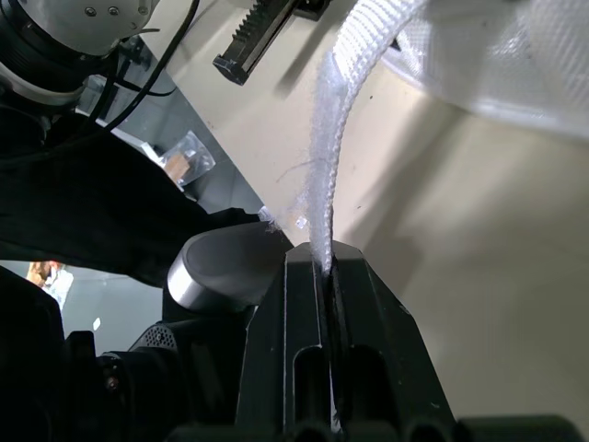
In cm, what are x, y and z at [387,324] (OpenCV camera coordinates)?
(1.7, 1.9, 6.7)

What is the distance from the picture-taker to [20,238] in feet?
1.96

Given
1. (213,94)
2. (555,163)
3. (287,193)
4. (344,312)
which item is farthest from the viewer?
(213,94)

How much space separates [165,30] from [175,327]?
23.4 cm

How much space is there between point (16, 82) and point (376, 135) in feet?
0.78

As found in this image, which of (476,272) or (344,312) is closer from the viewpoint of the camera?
(344,312)

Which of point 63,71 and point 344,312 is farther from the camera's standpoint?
point 63,71

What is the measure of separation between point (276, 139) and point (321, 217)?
0.10 meters

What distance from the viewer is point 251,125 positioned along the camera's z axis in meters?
0.18

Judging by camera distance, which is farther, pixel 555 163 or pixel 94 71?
pixel 94 71

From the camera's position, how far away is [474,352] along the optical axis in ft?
0.30

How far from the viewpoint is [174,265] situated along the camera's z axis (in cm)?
35.5

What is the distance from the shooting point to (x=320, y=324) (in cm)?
6.6

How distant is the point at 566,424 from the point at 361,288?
3.8cm

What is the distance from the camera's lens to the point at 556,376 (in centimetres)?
8.0

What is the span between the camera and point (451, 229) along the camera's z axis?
0.10m

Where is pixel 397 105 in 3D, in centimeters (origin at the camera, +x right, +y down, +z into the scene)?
(3.7, -4.3, 13.1)

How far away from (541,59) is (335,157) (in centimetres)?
6.8

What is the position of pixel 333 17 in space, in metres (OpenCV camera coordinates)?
(0.017, -0.094, 0.164)

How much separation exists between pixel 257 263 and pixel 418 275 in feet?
0.85

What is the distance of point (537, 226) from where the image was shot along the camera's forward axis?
9.1 centimetres

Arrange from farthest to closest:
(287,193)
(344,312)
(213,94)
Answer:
(213,94), (287,193), (344,312)

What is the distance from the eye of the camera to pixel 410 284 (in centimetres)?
10.8
